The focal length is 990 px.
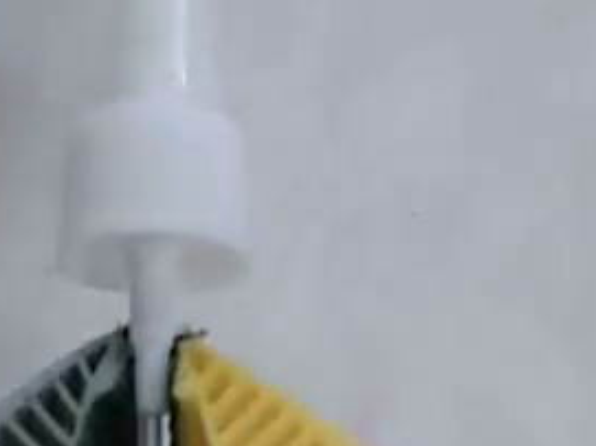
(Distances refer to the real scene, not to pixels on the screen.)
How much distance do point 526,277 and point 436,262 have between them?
0.67 inches

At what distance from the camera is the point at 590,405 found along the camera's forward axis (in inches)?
7.50

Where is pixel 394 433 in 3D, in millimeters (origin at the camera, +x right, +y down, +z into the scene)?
(18, 40, 189)

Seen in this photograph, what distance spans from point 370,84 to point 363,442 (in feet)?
0.224

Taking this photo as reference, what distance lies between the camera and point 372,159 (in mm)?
192

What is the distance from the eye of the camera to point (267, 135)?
7.55 inches

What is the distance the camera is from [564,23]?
0.193 m

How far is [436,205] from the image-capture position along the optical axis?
19.1cm

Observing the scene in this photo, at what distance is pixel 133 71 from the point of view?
0.133m

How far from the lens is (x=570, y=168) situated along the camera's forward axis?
0.630 ft

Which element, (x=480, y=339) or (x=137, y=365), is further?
(x=480, y=339)

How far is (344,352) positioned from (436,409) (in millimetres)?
20

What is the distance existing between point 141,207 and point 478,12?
0.096 metres

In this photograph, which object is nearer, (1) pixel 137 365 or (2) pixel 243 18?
(1) pixel 137 365

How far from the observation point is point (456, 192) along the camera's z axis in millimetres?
191

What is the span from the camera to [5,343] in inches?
7.39

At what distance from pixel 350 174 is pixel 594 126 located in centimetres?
4.7

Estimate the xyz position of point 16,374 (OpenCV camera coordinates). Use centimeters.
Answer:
(-5.4, 2.9, 18.7)

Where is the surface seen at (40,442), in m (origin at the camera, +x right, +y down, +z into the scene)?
(-0.029, 0.025, 0.112)

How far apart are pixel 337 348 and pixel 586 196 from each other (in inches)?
2.15
